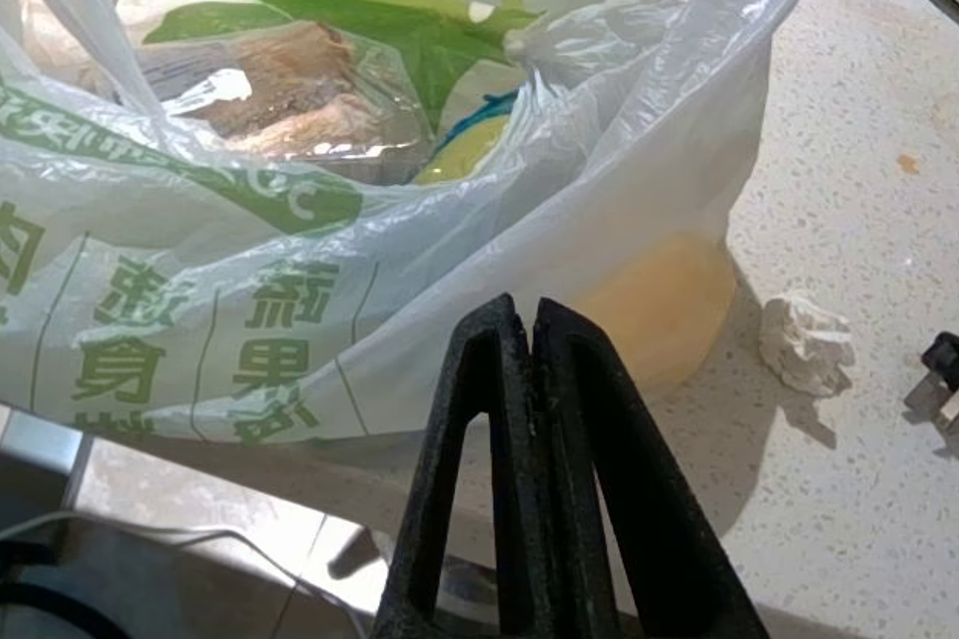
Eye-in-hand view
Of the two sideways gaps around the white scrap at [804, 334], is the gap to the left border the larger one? Yes.
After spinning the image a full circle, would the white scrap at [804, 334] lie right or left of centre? Right.
